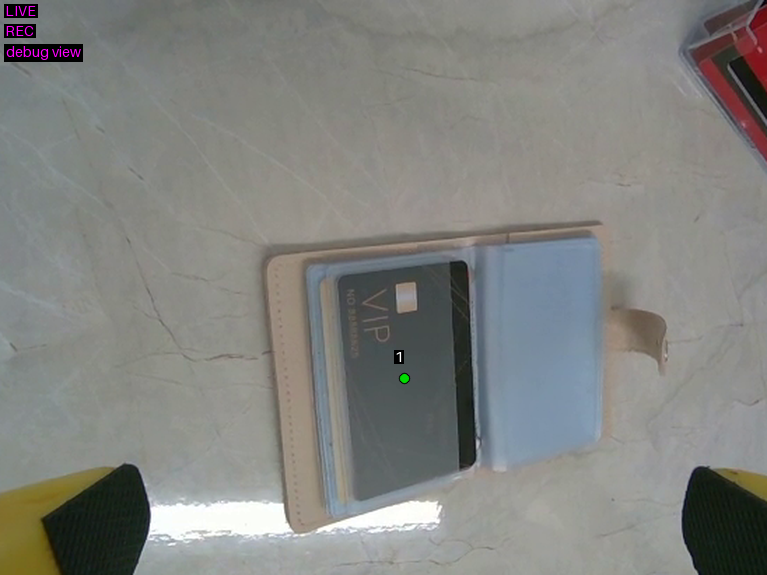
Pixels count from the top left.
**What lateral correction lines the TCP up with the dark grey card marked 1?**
0.3 cm to the left

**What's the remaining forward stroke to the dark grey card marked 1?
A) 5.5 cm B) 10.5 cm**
B) 10.5 cm

